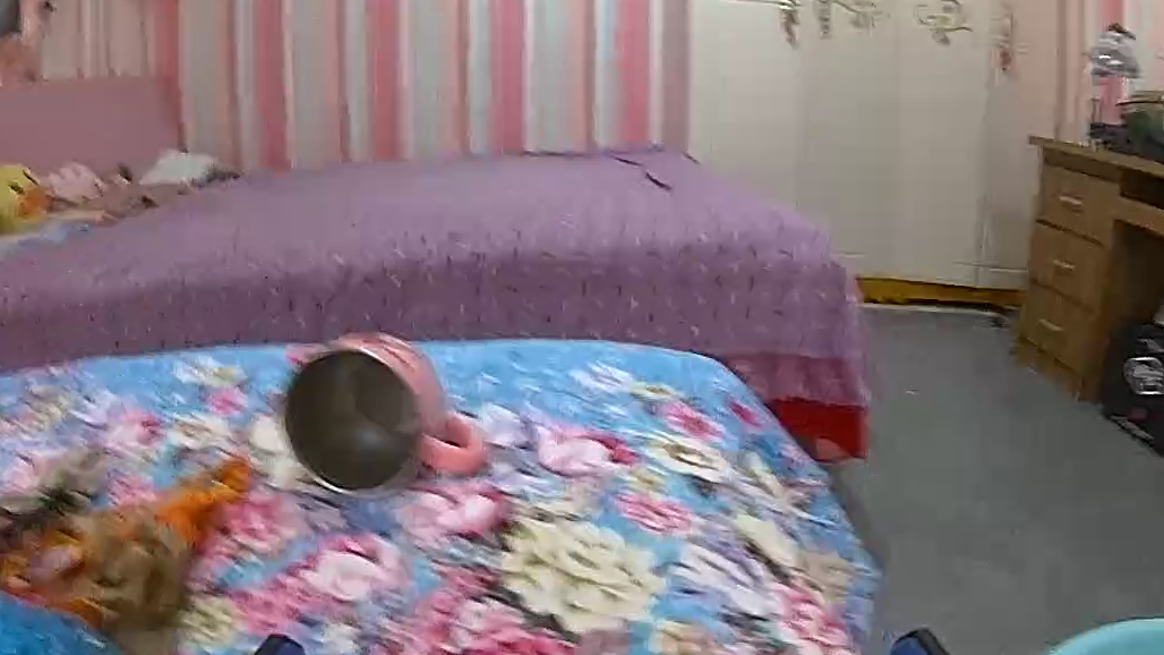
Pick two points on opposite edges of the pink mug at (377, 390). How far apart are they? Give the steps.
True size ≈ 7.7 cm
Endpoints: (367, 335), (395, 486)
Apparent size = sqrt((395 - 367)^2 + (486 - 335)^2) = 154 px
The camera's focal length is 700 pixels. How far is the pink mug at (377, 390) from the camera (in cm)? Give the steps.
Distance = focal length * true size / apparent size = 700 * 7.7 / 154 = 35.0 cm
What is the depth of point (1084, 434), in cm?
149.7
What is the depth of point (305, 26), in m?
2.429
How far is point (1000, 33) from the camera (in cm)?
202.2
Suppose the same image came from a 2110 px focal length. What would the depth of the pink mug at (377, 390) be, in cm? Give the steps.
Distance = focal length * true size / apparent size = 2110 * 7.7 / 154 = 105.5 cm
